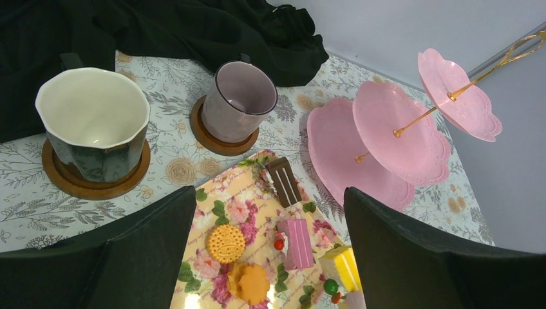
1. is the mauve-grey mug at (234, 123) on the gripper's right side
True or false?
False
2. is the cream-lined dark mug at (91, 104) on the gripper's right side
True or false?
False
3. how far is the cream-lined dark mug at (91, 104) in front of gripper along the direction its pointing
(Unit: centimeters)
13.8 cm
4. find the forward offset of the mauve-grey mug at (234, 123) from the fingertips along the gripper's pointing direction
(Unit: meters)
0.189 m
